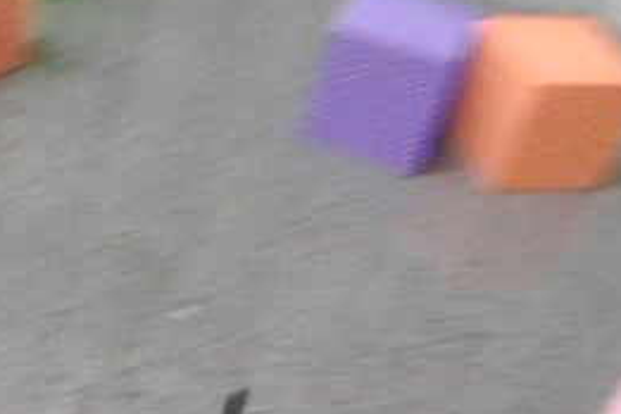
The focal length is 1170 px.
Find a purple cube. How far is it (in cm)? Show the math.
Location: (398, 46)
Edge pixels: (322, 52), (455, 98)
Apparent size = √((455 - 322)² + (98 - 52)²) = 141 px
Real size ≈ 6.4 cm
Distance from the camera = focal length × real size / apparent size = 1170 × 6.4 / 141 = 53.1 cm
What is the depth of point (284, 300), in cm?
46.0
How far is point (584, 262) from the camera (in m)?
0.517
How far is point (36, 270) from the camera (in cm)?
45.1
